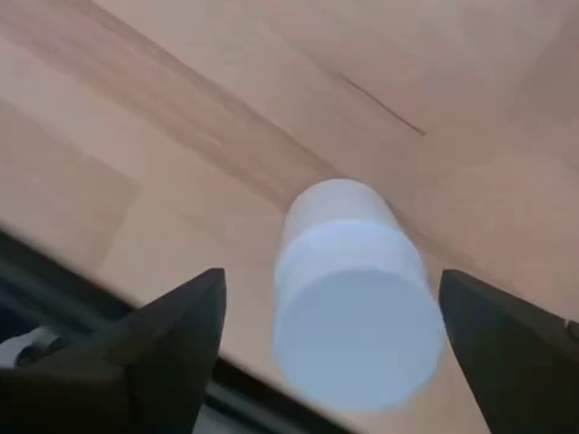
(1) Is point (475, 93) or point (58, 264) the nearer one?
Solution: point (475, 93)
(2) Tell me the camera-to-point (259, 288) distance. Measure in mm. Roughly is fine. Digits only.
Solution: 167
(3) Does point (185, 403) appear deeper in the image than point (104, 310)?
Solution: no
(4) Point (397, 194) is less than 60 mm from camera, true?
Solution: no
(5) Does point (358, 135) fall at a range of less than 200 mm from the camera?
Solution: yes
